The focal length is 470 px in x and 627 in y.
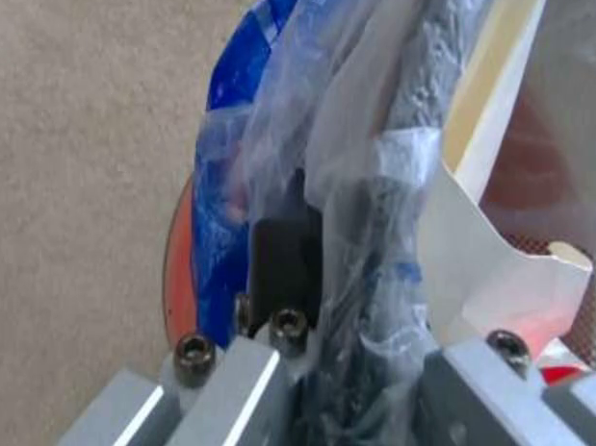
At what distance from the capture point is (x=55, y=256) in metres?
0.39

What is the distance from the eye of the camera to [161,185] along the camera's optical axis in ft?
1.47

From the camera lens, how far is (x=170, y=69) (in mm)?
479

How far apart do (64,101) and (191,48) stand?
0.449ft

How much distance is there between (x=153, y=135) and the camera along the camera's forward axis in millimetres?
455

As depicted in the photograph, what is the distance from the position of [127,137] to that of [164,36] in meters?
0.10

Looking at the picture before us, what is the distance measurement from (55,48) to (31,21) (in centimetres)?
2.9

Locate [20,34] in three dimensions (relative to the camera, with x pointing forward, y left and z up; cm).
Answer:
(42.2, 26.0, 13.3)

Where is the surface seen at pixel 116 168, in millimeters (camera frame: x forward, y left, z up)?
(432, 170, 39)

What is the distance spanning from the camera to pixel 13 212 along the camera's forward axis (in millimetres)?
385

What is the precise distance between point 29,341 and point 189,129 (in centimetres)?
20.6

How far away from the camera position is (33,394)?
364 millimetres

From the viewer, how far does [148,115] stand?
45.7cm

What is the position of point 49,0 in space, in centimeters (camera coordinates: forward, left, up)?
(44.1, 24.2, 16.3)

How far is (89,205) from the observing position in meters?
0.41

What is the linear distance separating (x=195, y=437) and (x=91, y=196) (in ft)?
1.27

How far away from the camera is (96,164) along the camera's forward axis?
16.71 inches

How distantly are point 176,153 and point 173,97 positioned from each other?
0.151 ft
